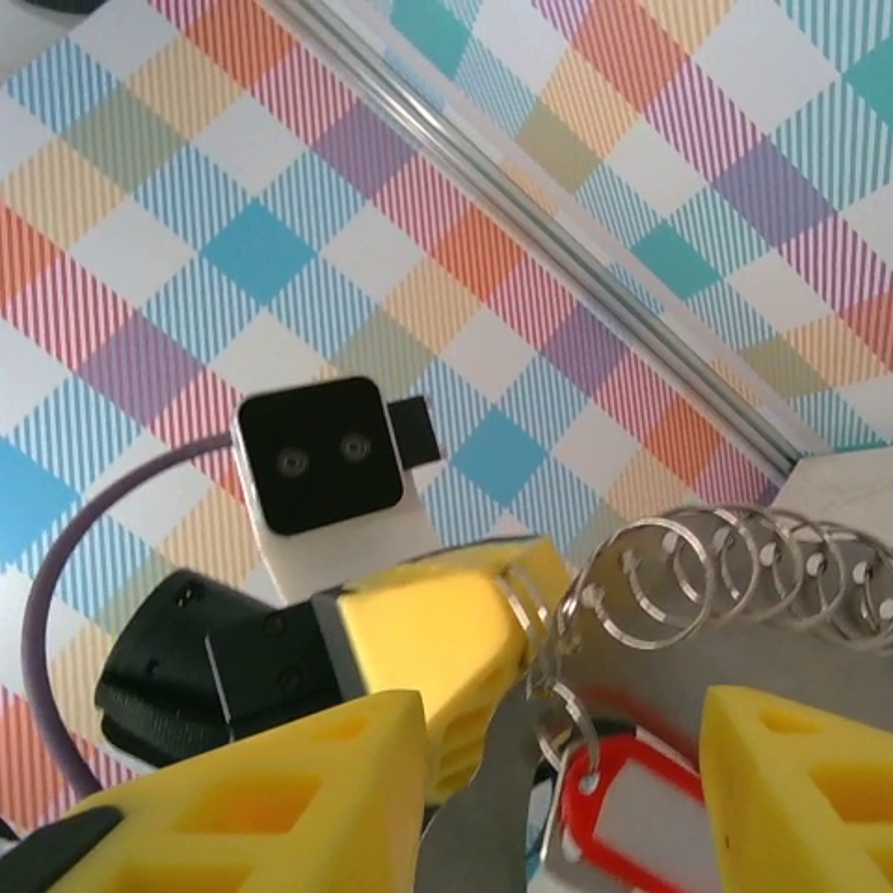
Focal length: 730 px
The red key @ (637, 819) — how much sideways and how much up or down to line up? No need to be exact.
Answer:
Move the gripper 1 centimetre to the right and 3 centimetres down.
how far in front of the tool tip is the red key @ (637, 819), along the approach
No need to be exact.
Answer:
I'd say 1 centimetre.
